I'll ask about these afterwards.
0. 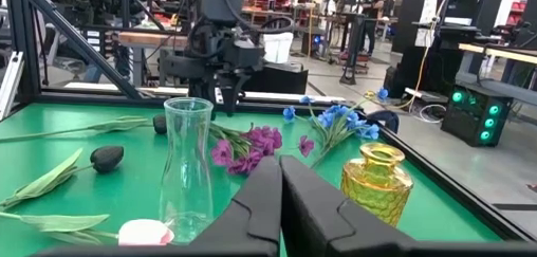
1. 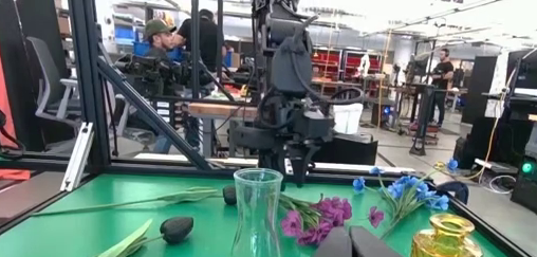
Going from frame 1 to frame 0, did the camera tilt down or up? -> down
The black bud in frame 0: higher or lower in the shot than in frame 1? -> higher
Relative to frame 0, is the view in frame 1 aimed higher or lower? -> higher
